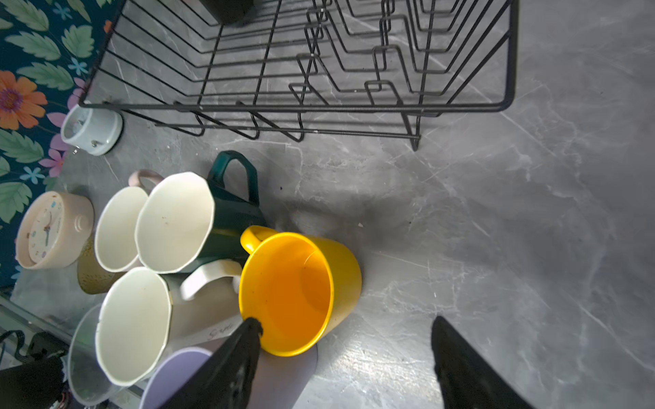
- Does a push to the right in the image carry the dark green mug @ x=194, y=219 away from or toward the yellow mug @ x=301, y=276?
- Toward
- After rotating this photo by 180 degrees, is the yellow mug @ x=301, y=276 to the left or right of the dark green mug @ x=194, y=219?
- Left
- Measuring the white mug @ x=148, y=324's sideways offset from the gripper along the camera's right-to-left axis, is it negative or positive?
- Positive
